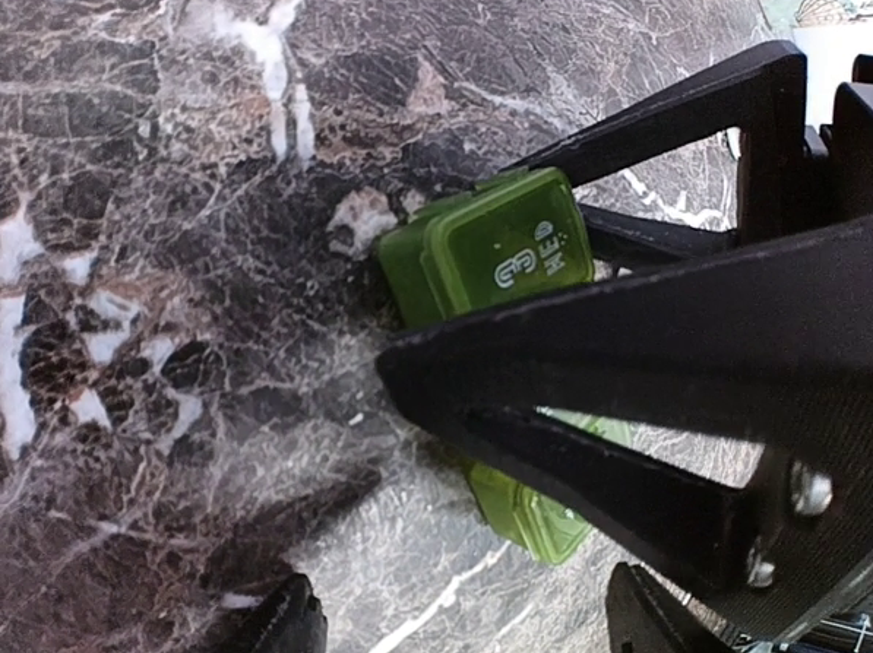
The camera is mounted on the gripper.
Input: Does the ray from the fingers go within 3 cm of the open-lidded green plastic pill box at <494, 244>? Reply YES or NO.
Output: NO
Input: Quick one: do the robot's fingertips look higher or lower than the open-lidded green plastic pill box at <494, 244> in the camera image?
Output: In the camera image, the robot's fingertips appear lower than the open-lidded green plastic pill box at <494, 244>.
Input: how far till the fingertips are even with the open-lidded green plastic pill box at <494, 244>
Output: It's 26 mm.
